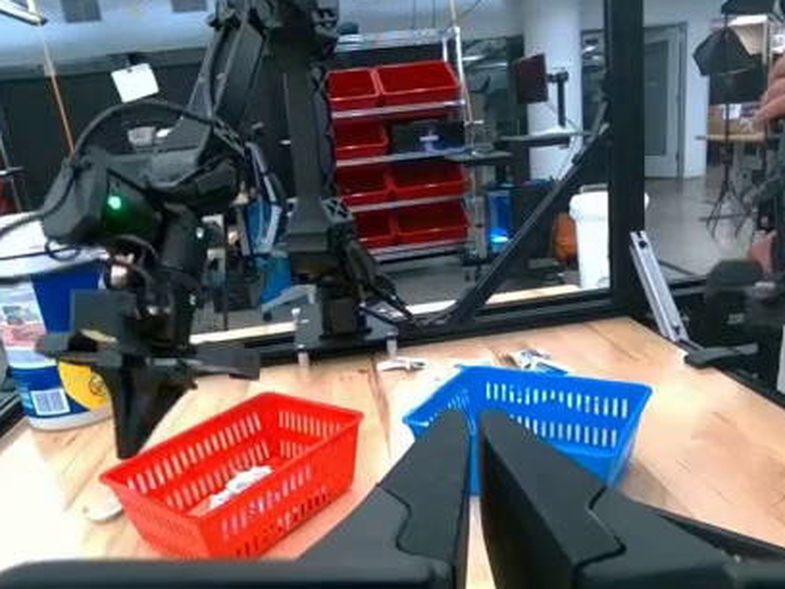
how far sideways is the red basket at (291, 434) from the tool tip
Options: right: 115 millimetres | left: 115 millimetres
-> left: 115 millimetres
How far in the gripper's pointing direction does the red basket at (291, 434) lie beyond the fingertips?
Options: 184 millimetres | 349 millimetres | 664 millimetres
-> 349 millimetres
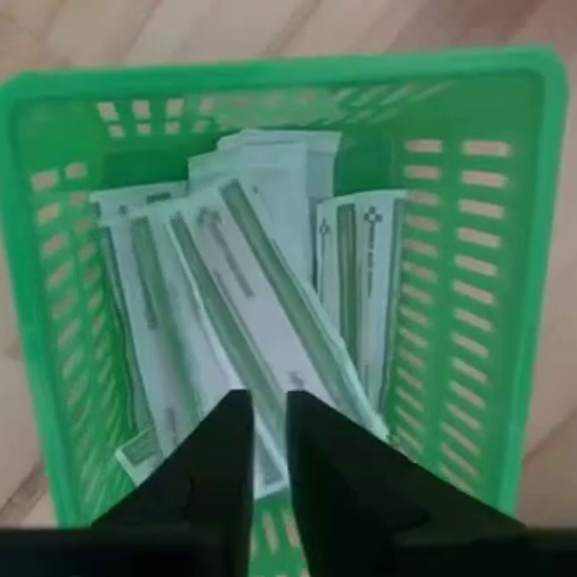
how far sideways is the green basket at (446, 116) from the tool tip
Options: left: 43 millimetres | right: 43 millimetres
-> right: 43 millimetres
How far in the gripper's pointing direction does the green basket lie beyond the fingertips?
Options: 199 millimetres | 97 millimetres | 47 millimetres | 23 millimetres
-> 47 millimetres
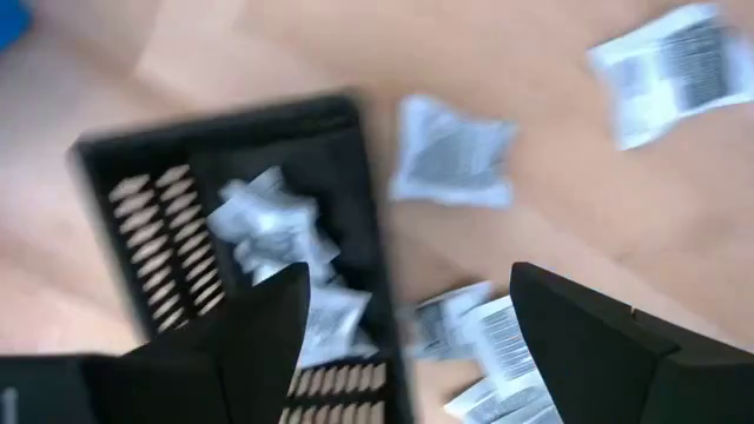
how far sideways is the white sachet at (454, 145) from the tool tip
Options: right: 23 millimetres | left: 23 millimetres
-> right: 23 millimetres
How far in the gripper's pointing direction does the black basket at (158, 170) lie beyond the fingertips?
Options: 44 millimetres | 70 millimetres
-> 70 millimetres
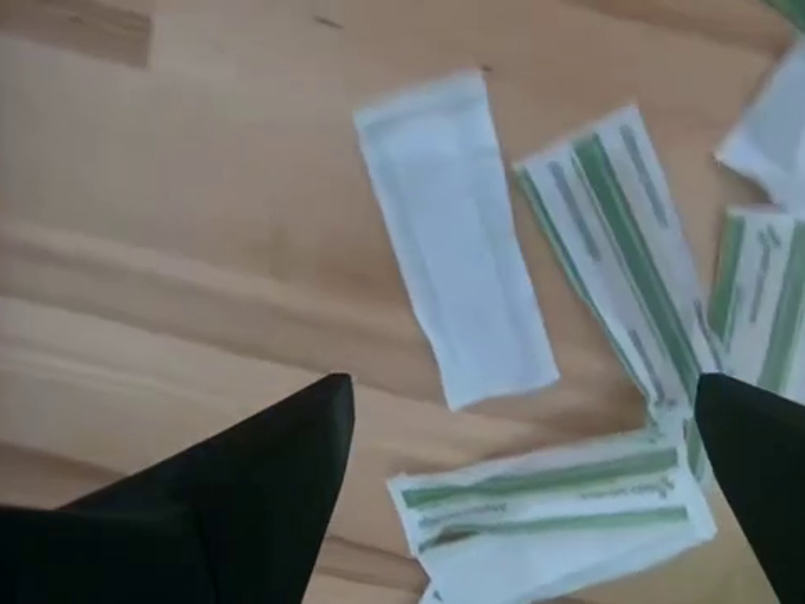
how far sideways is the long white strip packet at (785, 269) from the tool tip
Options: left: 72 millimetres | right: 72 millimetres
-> right: 72 millimetres
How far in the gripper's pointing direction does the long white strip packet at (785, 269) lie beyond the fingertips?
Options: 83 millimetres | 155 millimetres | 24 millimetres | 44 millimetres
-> 44 millimetres
